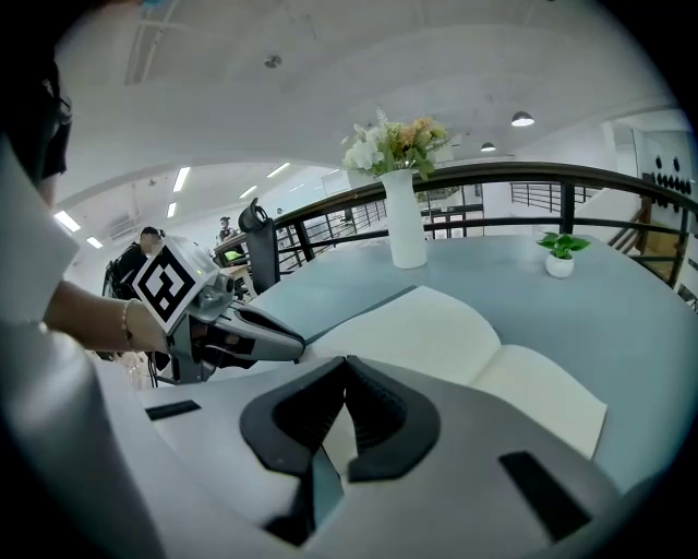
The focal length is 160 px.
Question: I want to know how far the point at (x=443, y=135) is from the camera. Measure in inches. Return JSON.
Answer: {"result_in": 10.0}

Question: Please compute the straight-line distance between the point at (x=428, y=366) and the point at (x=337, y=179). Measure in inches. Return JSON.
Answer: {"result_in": 232.4}

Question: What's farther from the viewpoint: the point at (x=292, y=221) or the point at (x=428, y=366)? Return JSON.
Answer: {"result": "point at (x=292, y=221)"}

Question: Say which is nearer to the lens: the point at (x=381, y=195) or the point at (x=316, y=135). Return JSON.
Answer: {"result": "point at (x=381, y=195)"}

